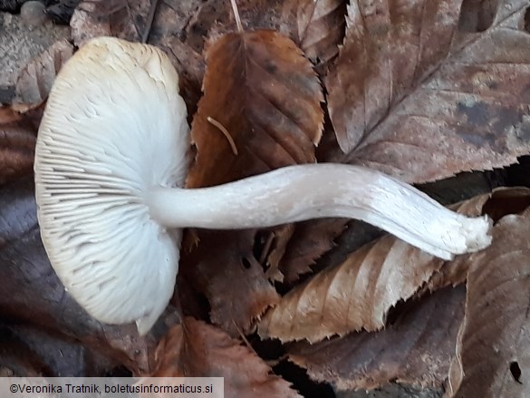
Grasp planning: width of the mushroom stem seen at (323, 202)? Roughly is fine. Use a full sentence. The mushroom stem seen at (323, 202) has a width of 1 centimeter.
What's the depth to the dry brown leaf seen at (246, 145)? Roughly is fine. Use a full sentence. Seen from the camera, the dry brown leaf seen at (246, 145) lies at a depth of 25 centimeters.
Figure out the length of the dry brown leaf seen at (246, 145). Roughly is fine. Use a full sentence. The physical length of the dry brown leaf seen at (246, 145) comes to roughly 7 centimeters.
How far into the scene is the mushroom stem seen at (323, 202), counting from the camera? Roughly is fine. Use a full sentence. From where the picture was taken, the mushroom stem seen at (323, 202) is about 24 centimeters away.
Would you mind estimating how wide the dry brown leaf seen at (246, 145) is? Roughly is fine. Use a full sentence. The physical width of the dry brown leaf seen at (246, 145) comes out to 3 centimeters.
What's the depth to the small stick seen at (224, 133)? Roughly is fine. Use a full sentence. The camera sees the small stick seen at (224, 133) at a depth of 25 centimeters.
If you measured the mushroom seen at (150, 204) with a tape, what would you get along its longest side? Roughly is fine. Use a full sentence. Taking its longest dimension, the mushroom seen at (150, 204) measures about 10 centimeters.
3.2 centimeters of clearance, enough for the mushroom seen at (150, 204)? Yes or no? no
